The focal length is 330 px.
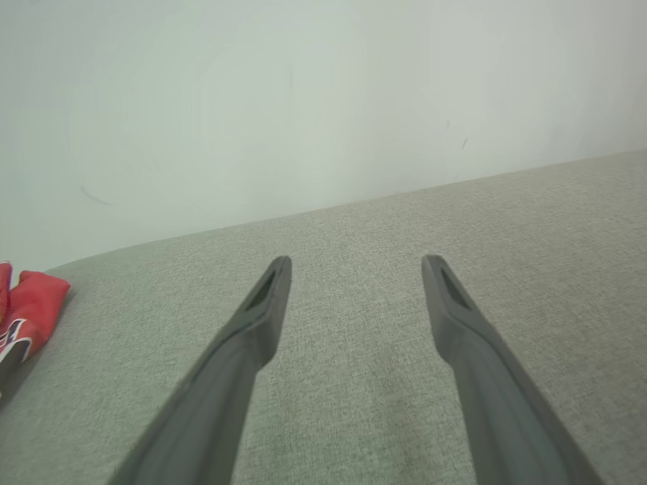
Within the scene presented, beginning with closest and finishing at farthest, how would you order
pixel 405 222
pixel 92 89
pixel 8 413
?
pixel 8 413
pixel 405 222
pixel 92 89

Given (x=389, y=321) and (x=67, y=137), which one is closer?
(x=389, y=321)

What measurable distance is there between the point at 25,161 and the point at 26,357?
36.0 centimetres

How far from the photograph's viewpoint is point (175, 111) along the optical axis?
1.458 ft

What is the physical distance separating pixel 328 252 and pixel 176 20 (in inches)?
13.95

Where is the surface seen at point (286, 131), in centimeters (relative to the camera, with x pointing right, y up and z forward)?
(-5.1, 15.7, 47.0)

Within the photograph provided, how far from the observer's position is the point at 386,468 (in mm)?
121

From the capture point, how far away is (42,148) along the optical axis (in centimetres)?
44.4

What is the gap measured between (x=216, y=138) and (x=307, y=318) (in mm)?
353

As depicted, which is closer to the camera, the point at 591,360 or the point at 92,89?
the point at 591,360

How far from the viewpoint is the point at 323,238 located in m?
0.28

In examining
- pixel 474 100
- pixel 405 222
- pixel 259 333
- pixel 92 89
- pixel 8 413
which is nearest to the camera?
pixel 259 333

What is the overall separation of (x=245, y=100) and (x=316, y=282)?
0.32 m

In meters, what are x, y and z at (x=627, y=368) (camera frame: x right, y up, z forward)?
(0.140, -0.058, 0.132)

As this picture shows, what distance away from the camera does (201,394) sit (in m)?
0.06

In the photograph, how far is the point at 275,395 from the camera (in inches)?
6.19

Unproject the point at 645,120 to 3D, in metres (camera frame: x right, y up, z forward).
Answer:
(0.569, 0.218, 0.518)

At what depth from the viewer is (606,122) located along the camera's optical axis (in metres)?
0.52

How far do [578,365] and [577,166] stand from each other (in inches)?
12.72

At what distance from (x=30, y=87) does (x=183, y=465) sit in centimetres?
54.1

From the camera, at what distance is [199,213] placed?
0.51 meters

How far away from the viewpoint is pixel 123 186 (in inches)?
18.76

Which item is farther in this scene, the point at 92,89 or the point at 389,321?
the point at 92,89
